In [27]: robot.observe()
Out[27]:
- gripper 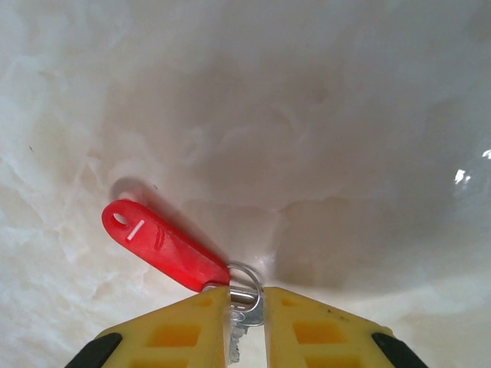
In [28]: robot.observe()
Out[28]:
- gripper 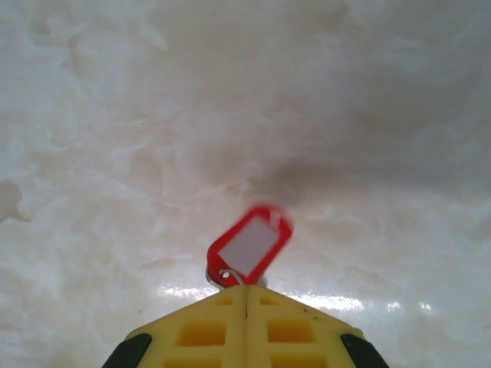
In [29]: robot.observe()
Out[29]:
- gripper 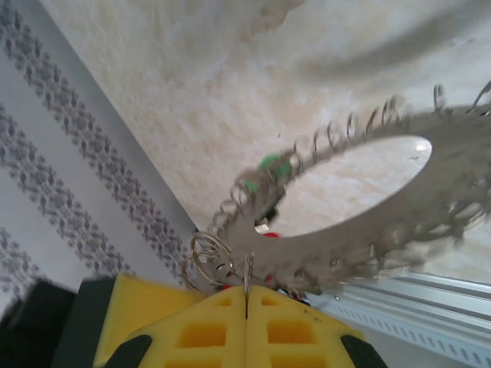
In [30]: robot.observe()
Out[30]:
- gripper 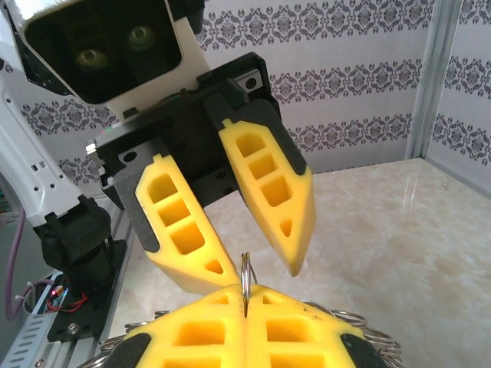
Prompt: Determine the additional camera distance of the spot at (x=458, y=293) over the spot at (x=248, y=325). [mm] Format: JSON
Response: {"answer_mm": 346}

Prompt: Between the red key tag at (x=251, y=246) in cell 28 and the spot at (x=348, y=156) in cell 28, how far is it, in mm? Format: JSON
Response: {"answer_mm": 62}

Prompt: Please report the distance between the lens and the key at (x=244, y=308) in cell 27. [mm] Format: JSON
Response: {"answer_mm": 107}

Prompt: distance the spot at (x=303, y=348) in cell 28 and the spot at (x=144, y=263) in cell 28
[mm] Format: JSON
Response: {"answer_mm": 134}

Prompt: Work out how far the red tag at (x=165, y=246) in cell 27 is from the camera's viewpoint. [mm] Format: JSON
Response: {"answer_mm": 100}

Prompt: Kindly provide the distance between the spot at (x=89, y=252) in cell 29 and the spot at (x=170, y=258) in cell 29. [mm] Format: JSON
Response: {"answer_mm": 187}

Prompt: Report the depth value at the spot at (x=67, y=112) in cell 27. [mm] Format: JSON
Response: {"answer_mm": 91}

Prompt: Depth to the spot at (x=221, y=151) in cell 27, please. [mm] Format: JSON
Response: {"answer_mm": 81}

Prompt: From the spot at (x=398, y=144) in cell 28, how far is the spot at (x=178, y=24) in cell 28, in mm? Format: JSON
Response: {"answer_mm": 118}

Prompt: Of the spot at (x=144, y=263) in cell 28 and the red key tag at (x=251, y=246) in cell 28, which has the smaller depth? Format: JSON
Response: {"answer": "red key tag at (x=251, y=246) in cell 28"}

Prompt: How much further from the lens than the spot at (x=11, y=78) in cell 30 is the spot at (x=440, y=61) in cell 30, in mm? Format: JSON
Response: {"answer_mm": 94}

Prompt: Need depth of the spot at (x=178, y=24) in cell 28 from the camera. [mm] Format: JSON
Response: {"answer_mm": 146}

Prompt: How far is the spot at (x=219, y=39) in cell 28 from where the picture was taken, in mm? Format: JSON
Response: {"answer_mm": 143}

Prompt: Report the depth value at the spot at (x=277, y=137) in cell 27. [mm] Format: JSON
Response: {"answer_mm": 74}

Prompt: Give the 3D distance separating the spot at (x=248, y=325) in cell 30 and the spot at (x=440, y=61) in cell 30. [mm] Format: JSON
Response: {"answer_mm": 847}

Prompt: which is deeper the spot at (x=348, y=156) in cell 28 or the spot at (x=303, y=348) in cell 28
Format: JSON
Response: {"answer": "spot at (x=348, y=156) in cell 28"}

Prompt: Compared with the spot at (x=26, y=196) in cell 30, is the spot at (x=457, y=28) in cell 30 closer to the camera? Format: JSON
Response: {"answer": false}

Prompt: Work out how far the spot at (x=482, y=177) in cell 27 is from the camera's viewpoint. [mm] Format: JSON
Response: {"answer_mm": 64}

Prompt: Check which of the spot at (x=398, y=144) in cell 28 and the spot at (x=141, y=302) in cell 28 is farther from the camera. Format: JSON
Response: {"answer": "spot at (x=141, y=302) in cell 28"}

